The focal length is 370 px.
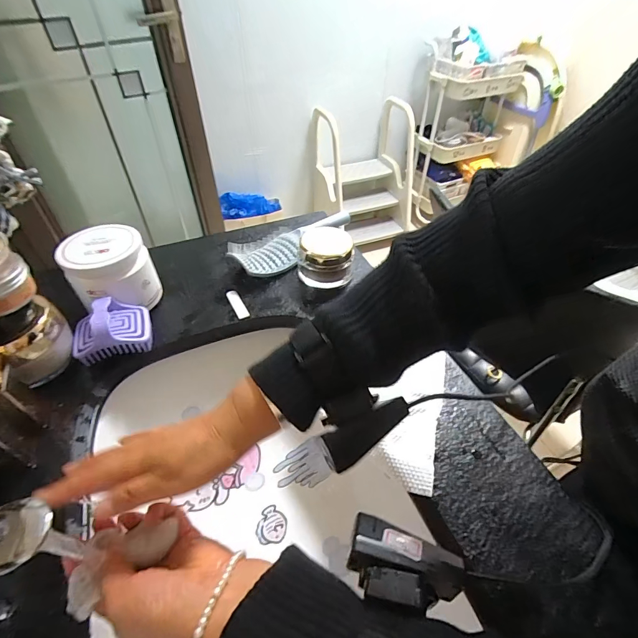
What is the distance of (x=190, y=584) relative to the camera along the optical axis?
23.1 centimetres

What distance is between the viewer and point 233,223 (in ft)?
6.032

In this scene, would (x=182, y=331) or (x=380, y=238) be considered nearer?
(x=182, y=331)

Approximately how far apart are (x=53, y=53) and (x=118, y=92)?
18.1 centimetres

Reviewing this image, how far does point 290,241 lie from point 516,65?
1844mm

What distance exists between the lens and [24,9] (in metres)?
0.988

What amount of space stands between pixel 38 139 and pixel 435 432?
1470 millimetres

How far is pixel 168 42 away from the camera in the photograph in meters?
1.093

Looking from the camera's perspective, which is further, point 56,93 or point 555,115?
point 555,115

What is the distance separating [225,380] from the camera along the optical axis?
21.50 inches

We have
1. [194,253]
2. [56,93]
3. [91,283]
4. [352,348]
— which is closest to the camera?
[352,348]

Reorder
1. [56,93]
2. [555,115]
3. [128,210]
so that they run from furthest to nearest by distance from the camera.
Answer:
1. [555,115]
2. [128,210]
3. [56,93]

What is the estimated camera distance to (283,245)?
621mm

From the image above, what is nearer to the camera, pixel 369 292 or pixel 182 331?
pixel 369 292

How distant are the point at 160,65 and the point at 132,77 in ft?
0.306

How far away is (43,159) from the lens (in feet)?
4.049

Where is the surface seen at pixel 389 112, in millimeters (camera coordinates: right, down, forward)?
(368, -1085, 1923)

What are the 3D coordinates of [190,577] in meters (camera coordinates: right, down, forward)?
(-0.083, 0.166, 0.235)

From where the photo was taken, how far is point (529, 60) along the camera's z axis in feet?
5.698

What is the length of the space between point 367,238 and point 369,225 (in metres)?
0.082

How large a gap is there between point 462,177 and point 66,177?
6.184 ft

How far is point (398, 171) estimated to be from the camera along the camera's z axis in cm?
191.1

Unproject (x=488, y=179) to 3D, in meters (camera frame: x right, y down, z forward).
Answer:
(0.121, -0.100, 0.261)
